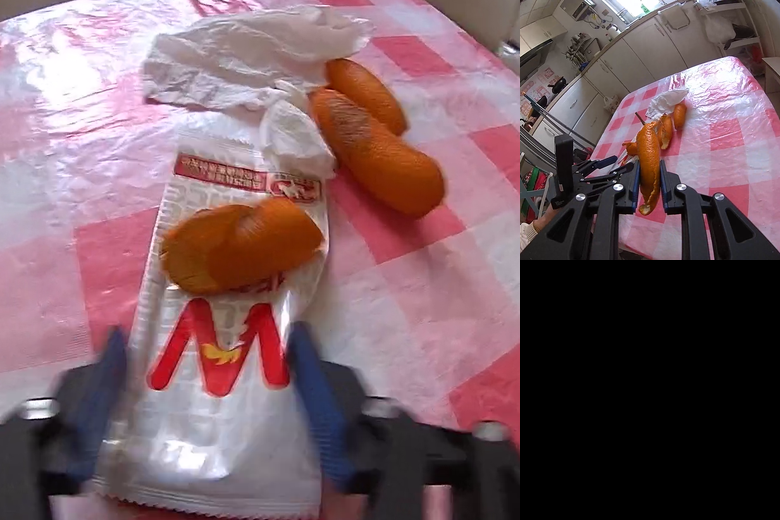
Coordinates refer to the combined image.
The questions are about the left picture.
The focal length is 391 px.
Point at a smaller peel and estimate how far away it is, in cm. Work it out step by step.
Location: (241, 246)
Edge pixels: (159, 260), (323, 234)
Apparent size = √((323 − 159)² + (260 − 234)²) = 166 px
Actual size ≈ 5.6 cm
Distance = focal length × actual size ÷ apparent size = 391 × 5.6 ÷ 166 = 13.2 cm
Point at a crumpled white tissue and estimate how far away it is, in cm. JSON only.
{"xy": [247, 59], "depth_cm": 20.9}
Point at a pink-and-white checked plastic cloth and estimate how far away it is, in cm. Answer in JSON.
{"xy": [7, 180], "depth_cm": 17.5}
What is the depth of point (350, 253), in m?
0.14
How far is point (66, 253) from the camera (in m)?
0.15
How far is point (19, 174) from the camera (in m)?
0.18
